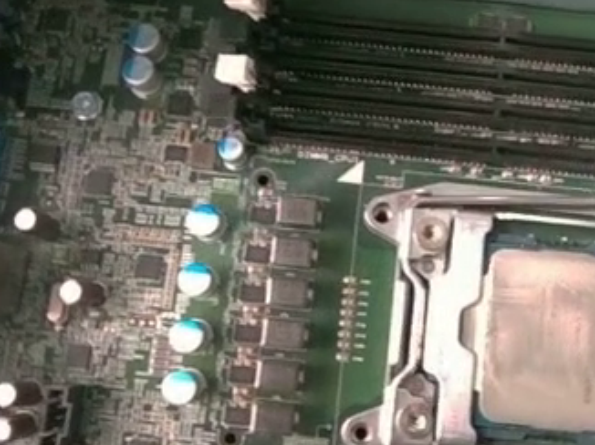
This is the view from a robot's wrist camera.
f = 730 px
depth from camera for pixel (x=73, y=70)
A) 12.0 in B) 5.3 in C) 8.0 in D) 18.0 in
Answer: C) 8.0 in
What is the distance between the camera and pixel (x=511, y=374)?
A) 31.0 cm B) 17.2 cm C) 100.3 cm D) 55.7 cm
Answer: B) 17.2 cm
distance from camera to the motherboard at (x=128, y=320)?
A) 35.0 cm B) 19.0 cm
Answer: B) 19.0 cm
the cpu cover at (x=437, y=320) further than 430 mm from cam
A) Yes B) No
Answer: B) No
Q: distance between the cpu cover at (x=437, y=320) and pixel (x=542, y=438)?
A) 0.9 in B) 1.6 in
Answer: B) 1.6 in
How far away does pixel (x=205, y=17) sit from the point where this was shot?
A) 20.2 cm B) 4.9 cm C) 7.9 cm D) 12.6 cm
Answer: A) 20.2 cm
